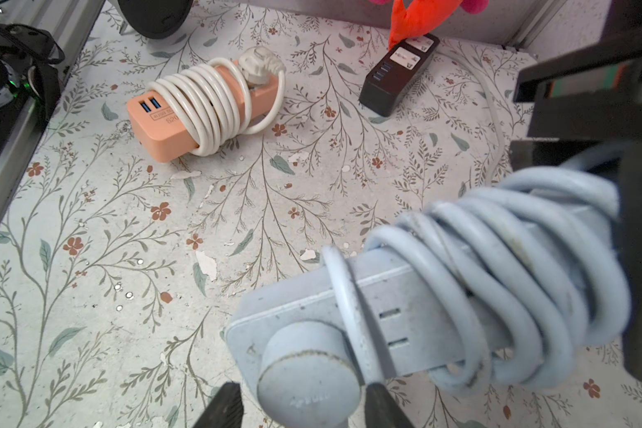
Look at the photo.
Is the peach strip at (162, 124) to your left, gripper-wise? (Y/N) Y
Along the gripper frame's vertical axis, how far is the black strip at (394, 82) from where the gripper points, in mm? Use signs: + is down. -102
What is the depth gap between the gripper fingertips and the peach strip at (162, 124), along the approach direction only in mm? 208
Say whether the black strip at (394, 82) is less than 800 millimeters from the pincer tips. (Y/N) Y
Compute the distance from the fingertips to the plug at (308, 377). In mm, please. 12
